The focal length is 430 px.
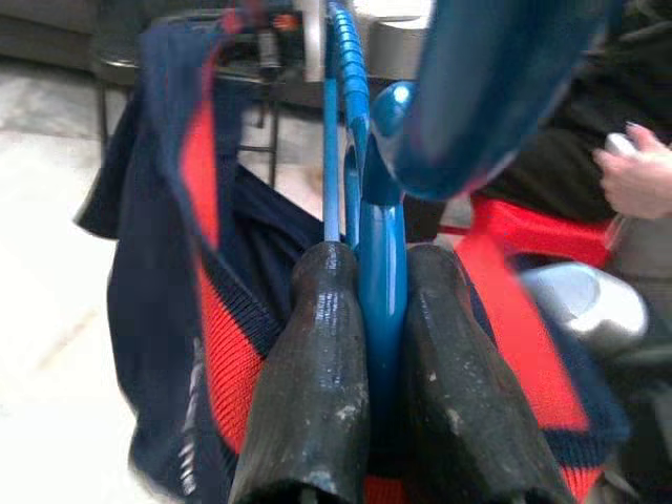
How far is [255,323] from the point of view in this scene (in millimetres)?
94

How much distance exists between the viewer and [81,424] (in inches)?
30.60

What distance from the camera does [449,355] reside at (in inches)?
2.43

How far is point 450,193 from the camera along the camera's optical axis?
0.076 metres

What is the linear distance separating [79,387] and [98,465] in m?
0.156

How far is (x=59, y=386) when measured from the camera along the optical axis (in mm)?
811

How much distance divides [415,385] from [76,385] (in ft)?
3.105

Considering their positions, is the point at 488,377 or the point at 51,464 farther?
the point at 51,464

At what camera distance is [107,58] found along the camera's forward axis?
2.522ft

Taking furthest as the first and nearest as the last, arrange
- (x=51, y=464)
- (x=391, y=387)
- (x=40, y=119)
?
(x=40, y=119) → (x=51, y=464) → (x=391, y=387)

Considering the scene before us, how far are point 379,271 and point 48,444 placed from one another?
0.913 metres

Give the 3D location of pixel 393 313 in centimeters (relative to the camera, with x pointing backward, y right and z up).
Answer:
(-7.3, 0.9, -1.1)

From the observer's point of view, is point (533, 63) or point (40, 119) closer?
point (533, 63)

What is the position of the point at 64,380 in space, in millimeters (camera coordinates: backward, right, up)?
(-821, -530, -252)

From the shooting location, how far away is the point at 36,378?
81.3 cm

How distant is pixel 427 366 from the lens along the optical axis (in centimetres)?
6.1

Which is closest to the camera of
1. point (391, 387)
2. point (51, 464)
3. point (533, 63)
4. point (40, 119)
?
point (533, 63)

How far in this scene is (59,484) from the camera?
716 mm

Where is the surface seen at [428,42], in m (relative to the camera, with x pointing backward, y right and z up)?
(-0.065, 0.014, 0.032)

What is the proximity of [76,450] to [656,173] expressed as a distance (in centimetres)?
99.8

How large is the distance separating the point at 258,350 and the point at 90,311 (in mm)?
981

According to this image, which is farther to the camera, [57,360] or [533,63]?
[57,360]
